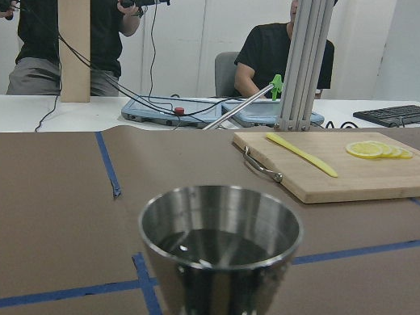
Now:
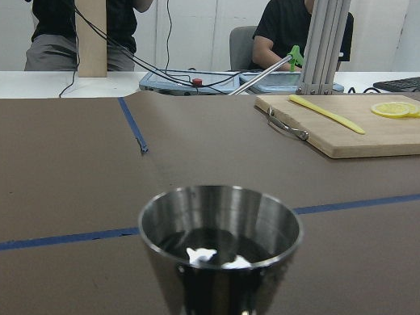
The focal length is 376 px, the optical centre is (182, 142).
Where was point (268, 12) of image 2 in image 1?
[250, 40]
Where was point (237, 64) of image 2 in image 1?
[222, 88]
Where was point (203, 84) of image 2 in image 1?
[185, 113]
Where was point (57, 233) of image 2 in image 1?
[18, 293]
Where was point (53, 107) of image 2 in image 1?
[28, 143]
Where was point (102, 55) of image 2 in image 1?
[85, 81]
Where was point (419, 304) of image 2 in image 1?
out of view
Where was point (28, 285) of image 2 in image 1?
out of view
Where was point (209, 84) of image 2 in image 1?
[191, 113]
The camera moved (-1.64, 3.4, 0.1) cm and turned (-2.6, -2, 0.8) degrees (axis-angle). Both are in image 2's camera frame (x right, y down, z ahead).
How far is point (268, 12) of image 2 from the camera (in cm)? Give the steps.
Match in image 1: (250, 40)
Lens distortion: small
With the camera's turn undone = (250, 40) rotated by (2.6, 2, -0.8) degrees = (263, 20)
Shift in y = 20 - 12 = 8 px, too small to triangulate
Depth by eye ≈ 187.4 cm
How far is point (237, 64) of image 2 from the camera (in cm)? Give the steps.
Match in image 1: (222, 88)
Lens distortion: small
With the camera's turn undone = (222, 88) rotated by (2.6, 2, -0.8) degrees = (235, 70)
Shift in y = 70 - 64 = 6 px, too small to triangulate
Depth by eye ≈ 200.7 cm
